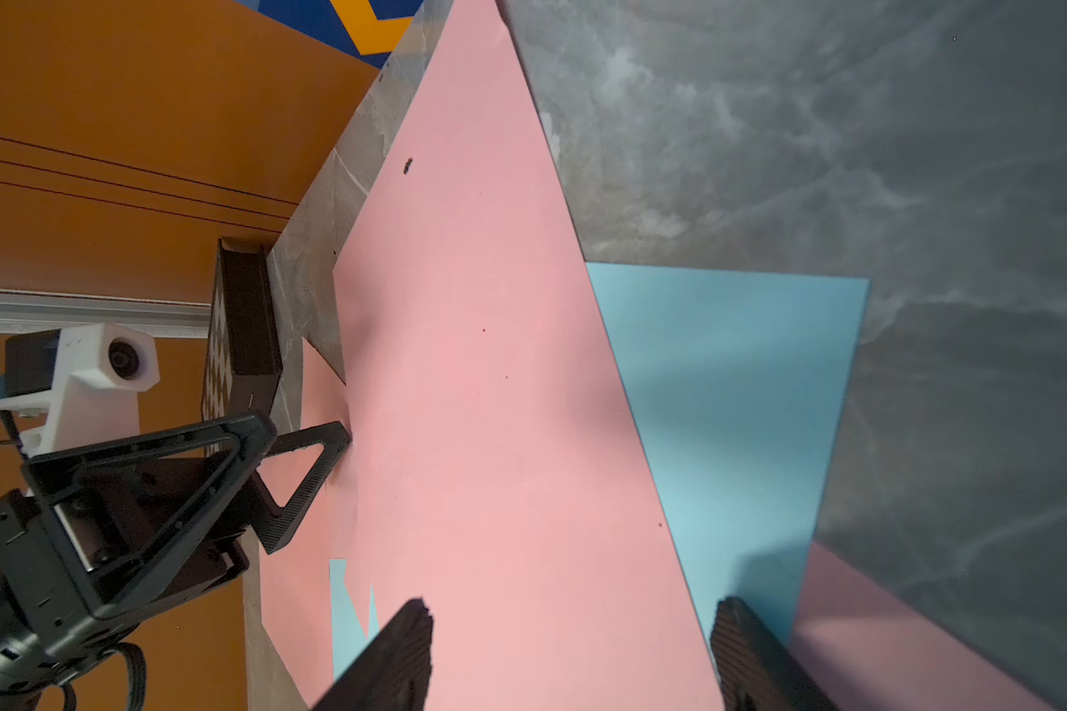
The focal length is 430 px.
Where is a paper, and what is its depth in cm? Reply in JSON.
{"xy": [734, 348], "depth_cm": 9.7}
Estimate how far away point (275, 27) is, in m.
0.233
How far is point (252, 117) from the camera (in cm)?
29.4
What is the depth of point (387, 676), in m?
0.074
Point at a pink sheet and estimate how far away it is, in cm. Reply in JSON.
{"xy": [511, 525], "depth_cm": 15.7}
